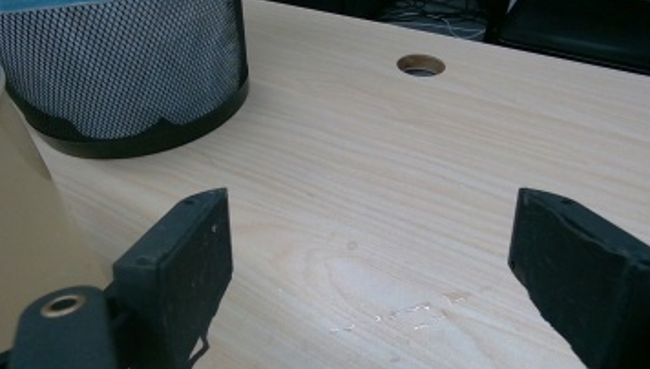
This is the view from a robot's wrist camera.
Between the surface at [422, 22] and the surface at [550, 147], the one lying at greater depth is the surface at [422, 22].
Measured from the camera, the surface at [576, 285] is 7.4 cm away.
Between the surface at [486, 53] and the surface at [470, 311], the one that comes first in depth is the surface at [470, 311].
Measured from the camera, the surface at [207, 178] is 28.9 cm away.
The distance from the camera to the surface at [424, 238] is 24.2 cm.
